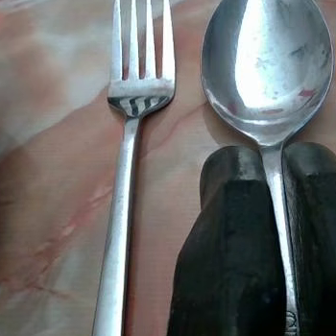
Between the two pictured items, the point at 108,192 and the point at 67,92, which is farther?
the point at 67,92

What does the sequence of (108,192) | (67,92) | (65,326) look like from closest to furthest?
(65,326), (108,192), (67,92)

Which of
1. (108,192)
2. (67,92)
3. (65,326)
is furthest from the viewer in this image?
(67,92)

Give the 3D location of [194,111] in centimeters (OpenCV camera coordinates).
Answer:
(0.9, -1.9, 12.9)

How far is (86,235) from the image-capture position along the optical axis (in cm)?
10.7

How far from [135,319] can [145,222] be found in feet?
0.083

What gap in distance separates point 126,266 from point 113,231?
10mm

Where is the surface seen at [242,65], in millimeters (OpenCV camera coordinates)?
(25, -34, 128)

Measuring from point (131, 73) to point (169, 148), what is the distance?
0.038 metres

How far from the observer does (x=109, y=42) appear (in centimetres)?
16.0

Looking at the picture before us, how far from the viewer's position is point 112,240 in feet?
0.332

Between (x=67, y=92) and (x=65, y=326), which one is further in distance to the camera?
(x=67, y=92)

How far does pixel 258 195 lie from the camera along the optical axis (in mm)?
80

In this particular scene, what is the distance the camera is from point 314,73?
123mm

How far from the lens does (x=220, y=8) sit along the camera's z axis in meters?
0.133

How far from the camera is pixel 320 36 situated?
0.123 metres

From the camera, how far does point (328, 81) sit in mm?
123

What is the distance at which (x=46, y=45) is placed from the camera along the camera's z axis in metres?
0.163

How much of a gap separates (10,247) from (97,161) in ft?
0.110

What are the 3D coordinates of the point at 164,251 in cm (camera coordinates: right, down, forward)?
(-0.1, 2.1, 10.1)

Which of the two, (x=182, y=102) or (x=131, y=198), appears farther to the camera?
(x=182, y=102)

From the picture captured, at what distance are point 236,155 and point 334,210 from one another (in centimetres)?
3.7

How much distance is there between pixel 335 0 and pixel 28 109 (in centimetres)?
13.7
